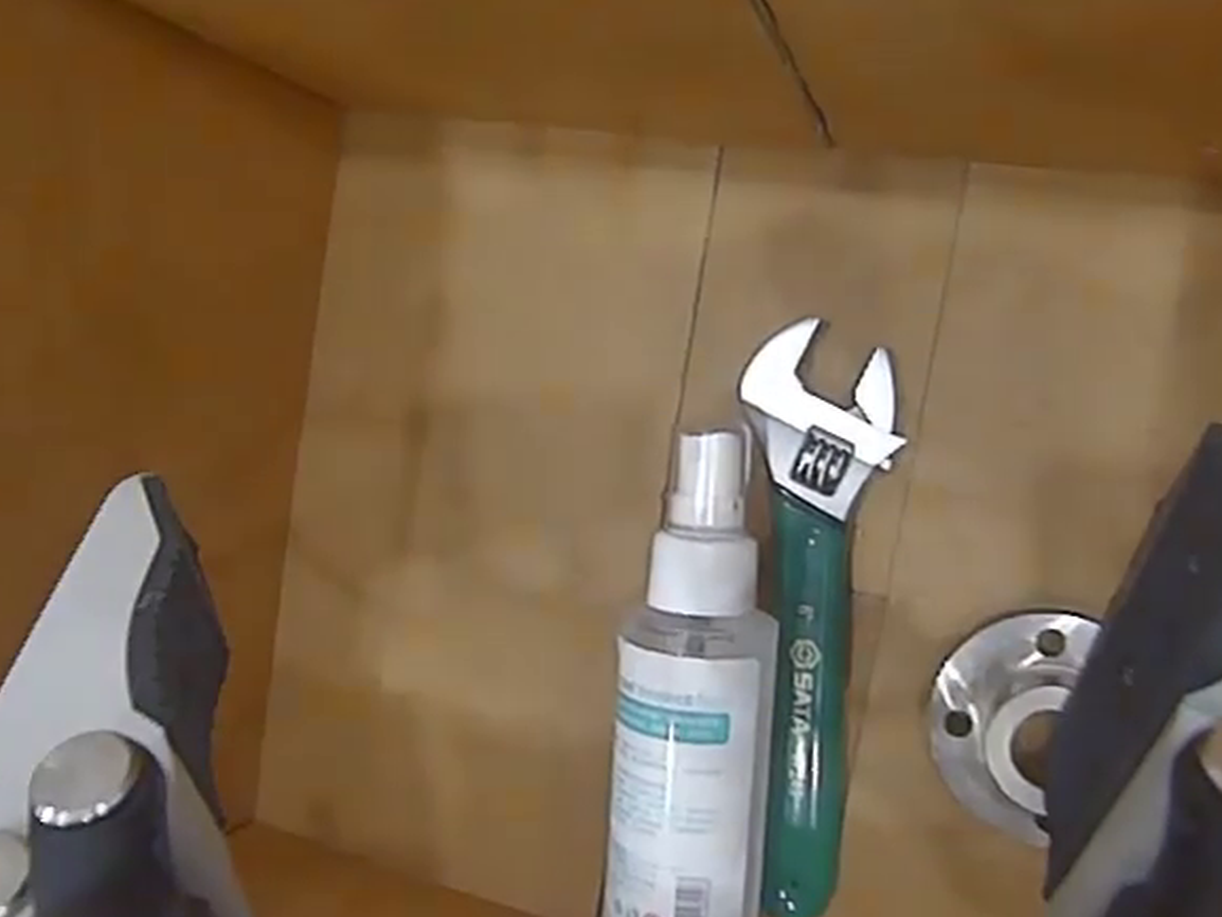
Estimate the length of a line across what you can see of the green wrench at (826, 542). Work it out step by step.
Physical span ~ 13.7 cm
Edges: (815, 318), (842, 855)
Span in pixels = sqrt((842 - 815)**2 + (855 - 318)**2) = 538 px
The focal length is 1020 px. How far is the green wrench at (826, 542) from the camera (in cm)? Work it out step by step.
Distance from the camera = focal length * physical span / span in pixels = 1020 * 13.7 / 538 = 26.0 cm
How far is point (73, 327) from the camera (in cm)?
22.1
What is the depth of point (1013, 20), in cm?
15.9
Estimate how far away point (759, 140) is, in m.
0.253
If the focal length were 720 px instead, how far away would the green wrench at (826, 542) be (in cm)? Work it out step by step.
Distance from the camera = focal length * physical span / span in pixels = 720 * 13.7 / 538 = 18.3 cm
